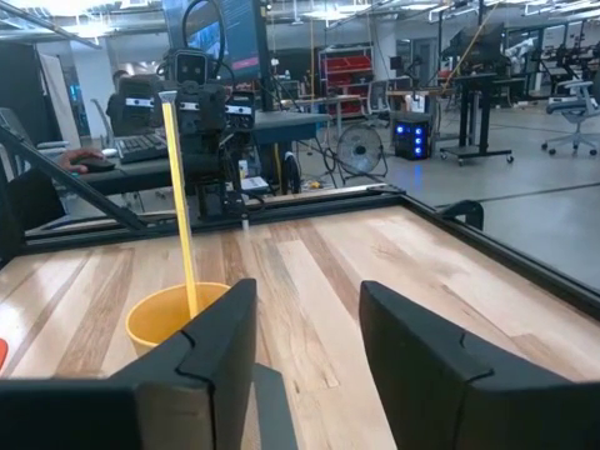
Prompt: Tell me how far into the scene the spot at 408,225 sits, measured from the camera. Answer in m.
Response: 0.70 m

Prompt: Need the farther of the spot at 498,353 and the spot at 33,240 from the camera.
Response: the spot at 33,240

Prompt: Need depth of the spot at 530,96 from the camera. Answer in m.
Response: 5.43 m

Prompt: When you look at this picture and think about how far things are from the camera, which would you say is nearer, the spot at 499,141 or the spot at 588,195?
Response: the spot at 588,195

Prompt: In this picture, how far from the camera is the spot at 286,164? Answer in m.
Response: 1.64 m

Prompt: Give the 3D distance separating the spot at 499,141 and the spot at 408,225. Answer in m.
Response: 5.34 m

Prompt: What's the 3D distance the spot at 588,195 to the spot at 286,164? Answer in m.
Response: 3.09 m

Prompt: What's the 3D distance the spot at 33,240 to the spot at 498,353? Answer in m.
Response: 0.83 m

